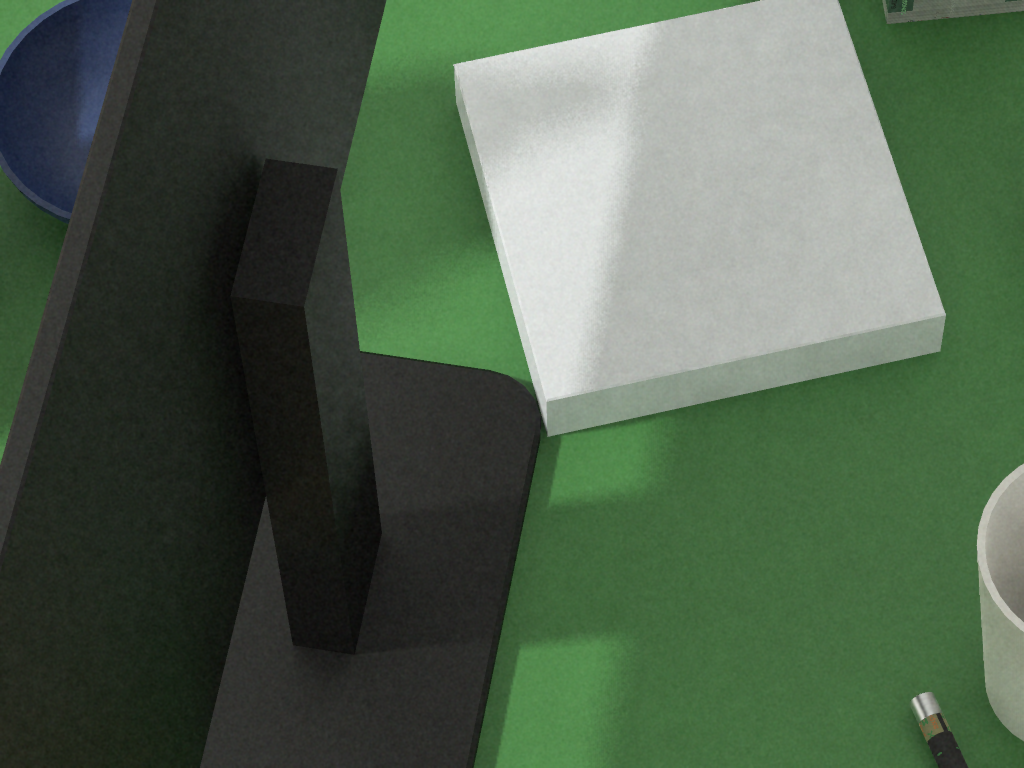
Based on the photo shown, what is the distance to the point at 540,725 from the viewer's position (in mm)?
1433

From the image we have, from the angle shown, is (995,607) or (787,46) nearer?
(995,607)

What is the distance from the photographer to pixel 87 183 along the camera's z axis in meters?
1.014

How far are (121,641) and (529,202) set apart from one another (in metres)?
0.442

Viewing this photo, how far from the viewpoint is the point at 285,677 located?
1435 millimetres

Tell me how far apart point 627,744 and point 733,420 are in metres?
0.152

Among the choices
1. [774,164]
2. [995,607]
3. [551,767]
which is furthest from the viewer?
[774,164]

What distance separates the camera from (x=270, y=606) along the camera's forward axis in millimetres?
1451

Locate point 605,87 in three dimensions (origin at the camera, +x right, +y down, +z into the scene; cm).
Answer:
(4.0, -12.6, 154.3)

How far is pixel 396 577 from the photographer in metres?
1.456

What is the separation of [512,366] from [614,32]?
15.6 cm

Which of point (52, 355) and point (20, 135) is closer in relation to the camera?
point (52, 355)

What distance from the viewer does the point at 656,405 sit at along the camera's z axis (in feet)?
4.903

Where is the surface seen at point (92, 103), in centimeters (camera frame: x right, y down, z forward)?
(-18.2, -12.2, 157.9)

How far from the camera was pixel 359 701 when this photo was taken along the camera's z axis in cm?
142.9

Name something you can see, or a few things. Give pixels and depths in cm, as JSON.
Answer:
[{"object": "battery", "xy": [937, 731], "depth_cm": 141.6}]

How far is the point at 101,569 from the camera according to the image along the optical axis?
1078 mm

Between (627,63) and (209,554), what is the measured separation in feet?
1.285
